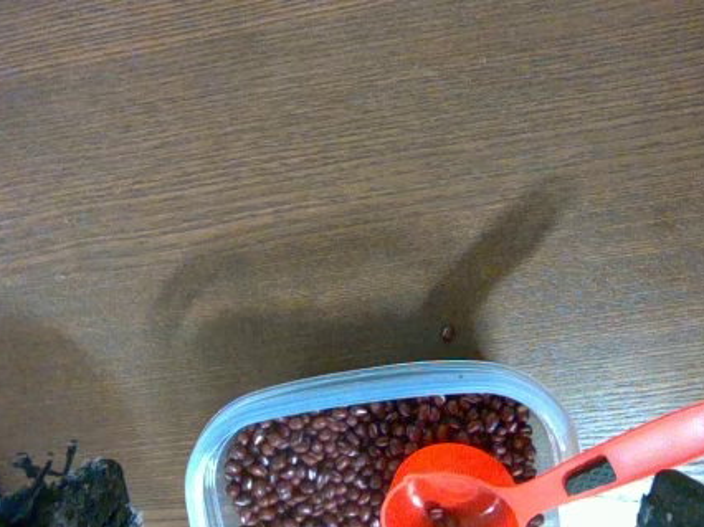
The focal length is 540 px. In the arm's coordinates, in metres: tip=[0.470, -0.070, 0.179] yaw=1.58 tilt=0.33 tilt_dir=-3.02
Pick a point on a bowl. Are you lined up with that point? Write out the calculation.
Bowl: at (427, 374)
Going straight down, the gripper lands at: (406, 327)
Error right in the image ≈ 0.010 m
Error up in the image ≈ -0.007 m
Image right, in the arm's axes = (cos(yaw), sin(yaw)) = (cos(1.58), sin(1.58)) = (-0.009, 1.000)
Image up, in the arm's axes = (-sin(yaw), cos(yaw)) = (-1.000, -0.009)
Move = error right · image right + error up · image up = 0.010 · (-0.009, 1.000) + (-0.007) · (-1.000, -0.009) = (0.007, 0.010) m
Goal = tip + move = (0.470, -0.070) + (0.007, 0.010) = (0.477, -0.060) m
Length of the move = √(0.007² + 0.010²) = 0.012 m
Lined up (within 0.02 m)? 0.012 < 0.02, so yes
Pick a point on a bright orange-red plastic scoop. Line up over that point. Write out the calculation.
Bright orange-red plastic scoop: at (450, 476)
Going straight down, the gripper lands at: (406, 327)
Error right in the image ≈ 0.020 m
Error up in the image ≈ -0.050 m
Image right, in the arm's axes = (cos(yaw), sin(yaw)) = (cos(1.58), sin(1.58)) = (-0.009, 1.000)
Image up, in the arm's axes = (-sin(yaw), cos(yaw)) = (-1.000, -0.009)
Move = error right · image right + error up · image up = 0.020 · (-0.009, 1.000) + (-0.050) · (-1.000, -0.009) = (0.050, 0.020) m
Goal = tip + move = (0.470, -0.070) + (0.050, 0.020) = (0.520, -0.050) m
Length of the move = √(0.050² + 0.020²) = 0.054 m
Lined up before the move (within 0.02 m)? 0.054 ≥ 0.02, so no
